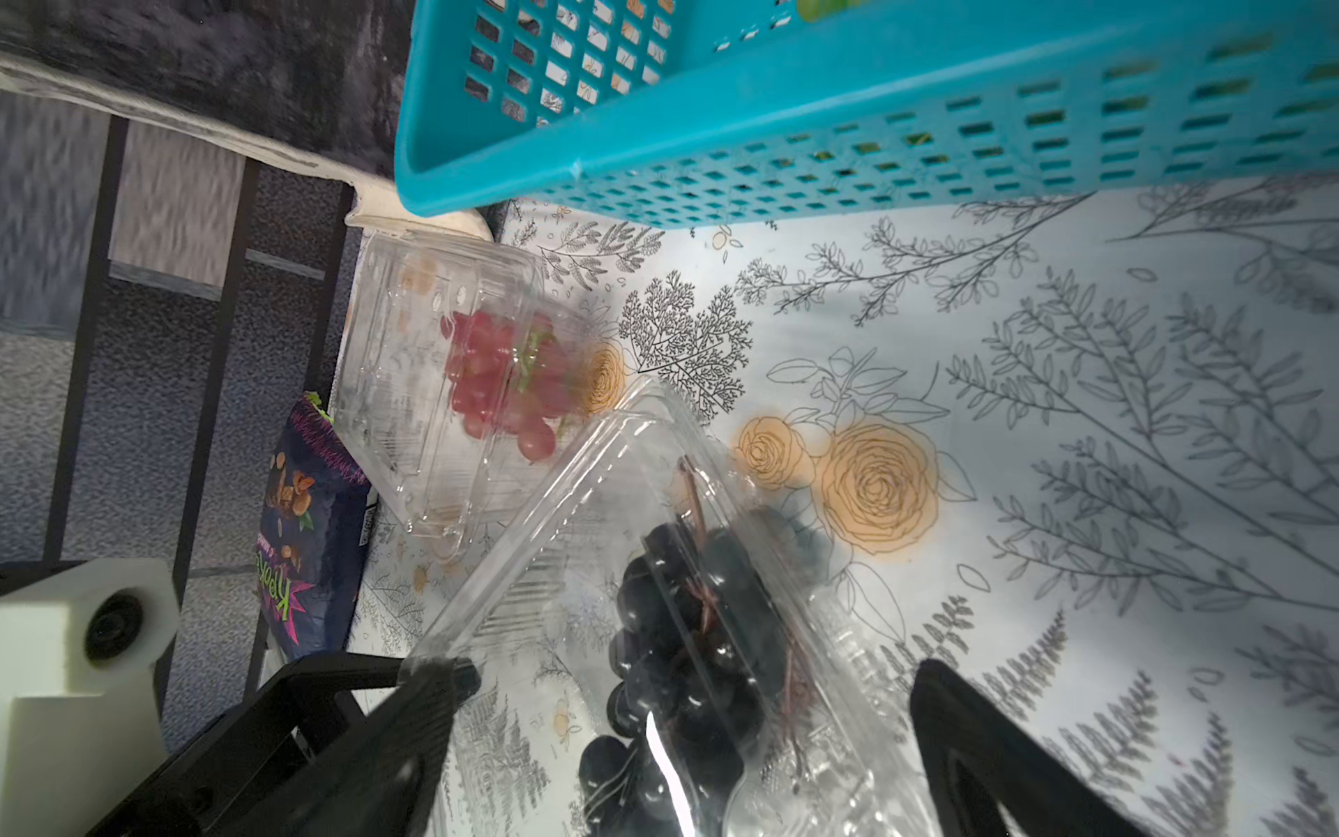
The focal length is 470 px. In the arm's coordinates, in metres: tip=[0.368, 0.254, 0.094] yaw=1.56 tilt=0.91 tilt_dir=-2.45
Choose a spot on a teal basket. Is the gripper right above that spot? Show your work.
Teal basket: pixel (648, 111)
Going straight down, the gripper lands at: (835, 622)
Gap right in the picture ~ 0.014 m, ignoring height (the point only appears left of the landing spot because of the viewpoint)
Gap up in the picture ~ 0.099 m
Picture right, in the arm's axes = (cos(yaw), sin(yaw)) = (cos(1.56), sin(1.56)) = (0.011, 1.000)
Picture up, in the arm's axes = (-sin(yaw), cos(yaw)) = (-1.000, 0.011)
Move = gap right * picture right + gap up * picture up = 0.014 * (0.011, 1.000) + 0.099 * (-1.000, 0.011) = (-0.099, 0.015) m
Target = tip + move = (0.368, 0.254) + (-0.099, 0.015) = (0.269, 0.269) m
Distance to move = sqrt((-0.099)**2 + 0.015**2) = 0.100 m
Lined up (within 0.02 m)? 0.100 >= 0.02, so no
